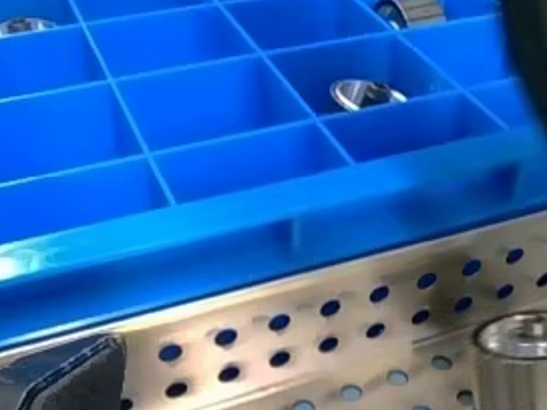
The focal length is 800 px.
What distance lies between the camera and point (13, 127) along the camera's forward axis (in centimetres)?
26.9

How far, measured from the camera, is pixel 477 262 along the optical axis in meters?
0.22

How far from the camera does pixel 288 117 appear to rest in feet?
0.92

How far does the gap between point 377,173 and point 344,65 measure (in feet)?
0.39

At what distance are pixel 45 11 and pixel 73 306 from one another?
0.21m

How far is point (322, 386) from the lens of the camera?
8.31 inches

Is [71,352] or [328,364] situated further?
[328,364]

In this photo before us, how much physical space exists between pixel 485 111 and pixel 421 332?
0.09m

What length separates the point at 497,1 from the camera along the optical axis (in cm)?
15.7

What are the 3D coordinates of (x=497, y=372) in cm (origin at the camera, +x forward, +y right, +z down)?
(19.7, 5.7, 4.3)

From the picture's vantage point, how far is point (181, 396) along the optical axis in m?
0.20

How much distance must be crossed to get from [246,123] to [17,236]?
0.10 metres

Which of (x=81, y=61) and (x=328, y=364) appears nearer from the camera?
(x=328, y=364)

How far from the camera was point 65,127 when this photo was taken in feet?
0.90

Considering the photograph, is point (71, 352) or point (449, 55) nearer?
point (71, 352)

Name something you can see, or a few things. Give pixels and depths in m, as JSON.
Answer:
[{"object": "roller", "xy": [535, 366], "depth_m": 0.192}]

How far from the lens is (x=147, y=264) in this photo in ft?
0.60

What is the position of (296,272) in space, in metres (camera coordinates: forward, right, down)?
(0.200, 0.006, 0.018)
